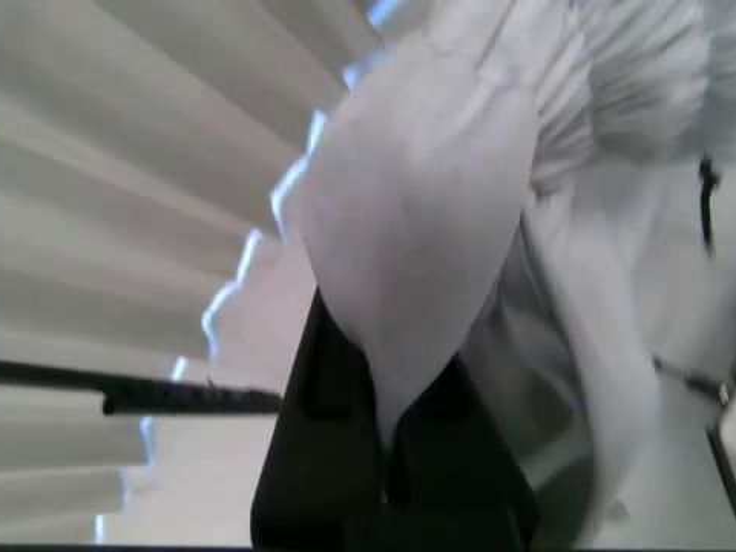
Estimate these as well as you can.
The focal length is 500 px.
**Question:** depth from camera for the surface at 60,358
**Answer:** 106.4 centimeters

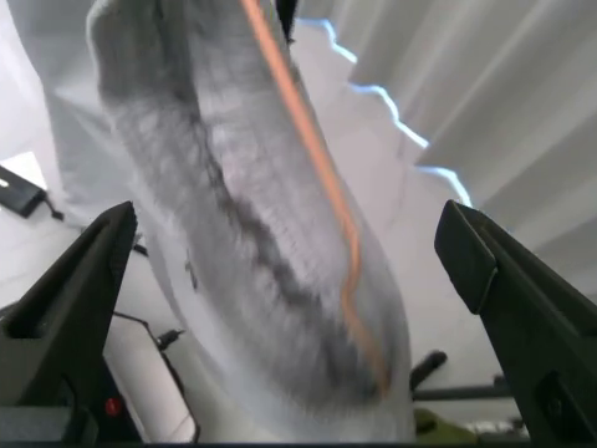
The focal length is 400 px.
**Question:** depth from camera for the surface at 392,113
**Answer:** 152.9 centimeters

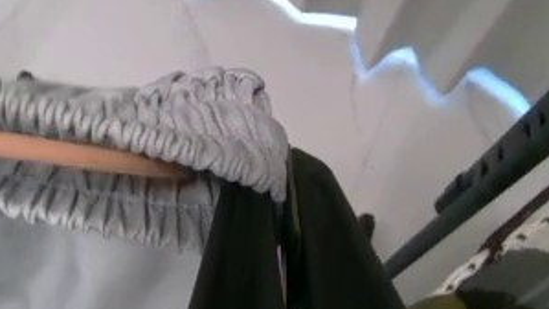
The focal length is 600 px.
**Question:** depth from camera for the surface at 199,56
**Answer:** 125.5 centimeters

